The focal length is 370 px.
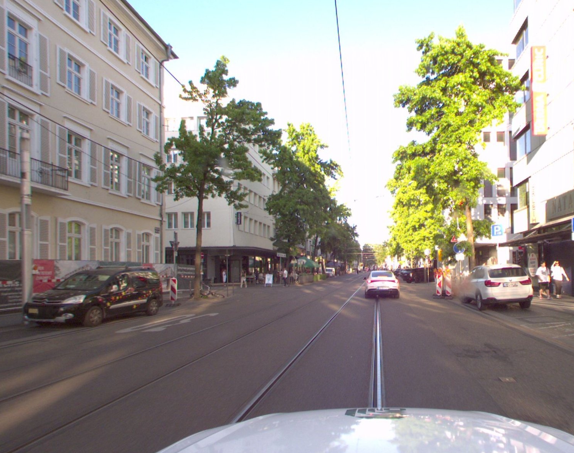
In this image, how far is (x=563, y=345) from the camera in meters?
6.16

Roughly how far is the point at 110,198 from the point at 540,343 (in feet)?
70.7

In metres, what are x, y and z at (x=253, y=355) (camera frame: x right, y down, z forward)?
(-0.53, 2.30, 6.77)

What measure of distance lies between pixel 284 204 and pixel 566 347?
1368 inches

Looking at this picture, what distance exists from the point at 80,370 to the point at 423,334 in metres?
6.48

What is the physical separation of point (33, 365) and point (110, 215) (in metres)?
16.1

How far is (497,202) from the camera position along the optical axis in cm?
3210

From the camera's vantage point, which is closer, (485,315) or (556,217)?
(485,315)

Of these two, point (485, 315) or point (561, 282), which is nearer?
point (485, 315)

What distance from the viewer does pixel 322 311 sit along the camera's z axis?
1340 cm

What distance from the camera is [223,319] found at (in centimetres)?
1233

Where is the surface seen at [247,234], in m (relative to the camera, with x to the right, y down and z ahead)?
(-3.73, 0.95, 42.02)

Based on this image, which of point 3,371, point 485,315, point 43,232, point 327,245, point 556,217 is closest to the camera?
point 3,371

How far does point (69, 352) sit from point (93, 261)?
1250 centimetres

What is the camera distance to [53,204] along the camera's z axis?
19121 millimetres

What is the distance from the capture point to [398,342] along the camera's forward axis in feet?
23.9

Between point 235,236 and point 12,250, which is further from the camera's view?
point 235,236

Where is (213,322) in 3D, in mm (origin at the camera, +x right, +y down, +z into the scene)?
(-2050, 2872, 11606)

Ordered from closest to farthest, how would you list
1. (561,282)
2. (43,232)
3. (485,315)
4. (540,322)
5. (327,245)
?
(540,322)
(485,315)
(561,282)
(43,232)
(327,245)

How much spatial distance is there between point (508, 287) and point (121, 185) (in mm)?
20742

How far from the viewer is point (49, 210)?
18.9m

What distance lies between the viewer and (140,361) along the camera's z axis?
22.8ft

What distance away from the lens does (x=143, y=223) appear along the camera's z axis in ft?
82.1
